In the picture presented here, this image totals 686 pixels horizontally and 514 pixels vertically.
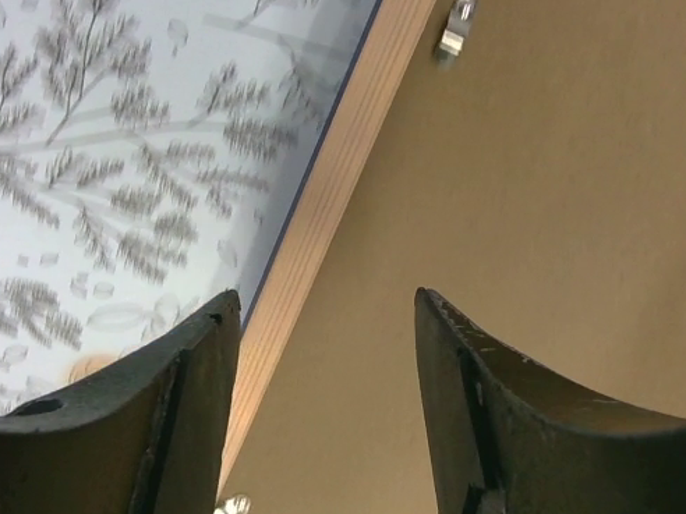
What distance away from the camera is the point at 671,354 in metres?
0.23

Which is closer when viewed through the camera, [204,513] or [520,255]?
[204,513]

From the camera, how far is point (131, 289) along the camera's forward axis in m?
0.20

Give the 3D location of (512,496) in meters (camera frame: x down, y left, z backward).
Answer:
(0.031, -0.022, -0.072)

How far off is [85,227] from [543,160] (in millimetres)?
165

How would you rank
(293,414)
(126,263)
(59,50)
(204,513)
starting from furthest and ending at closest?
(293,414), (126,263), (59,50), (204,513)

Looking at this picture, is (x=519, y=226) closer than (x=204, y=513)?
No

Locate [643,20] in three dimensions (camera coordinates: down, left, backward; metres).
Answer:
(-0.082, -0.105, -0.187)

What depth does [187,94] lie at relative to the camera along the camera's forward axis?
0.585 feet

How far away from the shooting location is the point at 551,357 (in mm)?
219

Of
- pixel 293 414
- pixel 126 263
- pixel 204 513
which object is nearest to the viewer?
pixel 204 513

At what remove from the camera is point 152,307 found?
20.0 cm

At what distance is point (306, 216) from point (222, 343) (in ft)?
0.23

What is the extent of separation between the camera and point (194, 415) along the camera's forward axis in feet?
0.33

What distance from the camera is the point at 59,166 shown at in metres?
0.18

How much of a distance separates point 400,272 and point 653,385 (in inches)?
4.91

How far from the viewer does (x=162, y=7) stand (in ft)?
0.55

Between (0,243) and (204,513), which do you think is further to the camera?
(0,243)

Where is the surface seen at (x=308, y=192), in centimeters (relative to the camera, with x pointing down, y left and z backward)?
(-2.2, 1.2, -18.3)

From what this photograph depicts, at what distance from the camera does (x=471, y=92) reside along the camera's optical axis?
188 mm

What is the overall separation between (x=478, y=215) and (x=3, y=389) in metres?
0.19

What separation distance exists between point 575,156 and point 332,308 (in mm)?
105

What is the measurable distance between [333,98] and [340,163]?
23 mm
